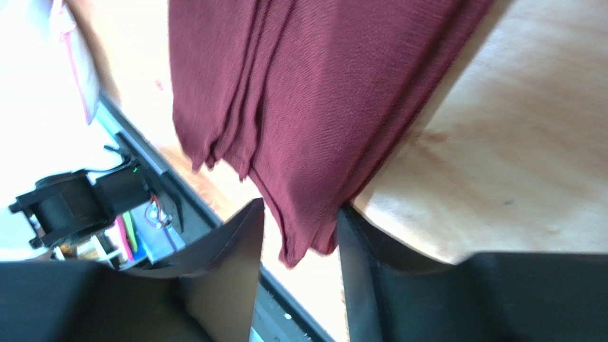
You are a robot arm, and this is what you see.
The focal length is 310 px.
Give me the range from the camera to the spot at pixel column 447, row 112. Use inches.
4.3 in.
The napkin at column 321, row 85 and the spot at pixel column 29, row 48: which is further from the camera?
The spot at pixel column 29, row 48.
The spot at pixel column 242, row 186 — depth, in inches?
10.1 in.
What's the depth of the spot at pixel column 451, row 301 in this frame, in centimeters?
3.8 cm.
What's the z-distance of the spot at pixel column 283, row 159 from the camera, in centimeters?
17.4 cm.
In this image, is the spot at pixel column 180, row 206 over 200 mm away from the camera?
Yes.
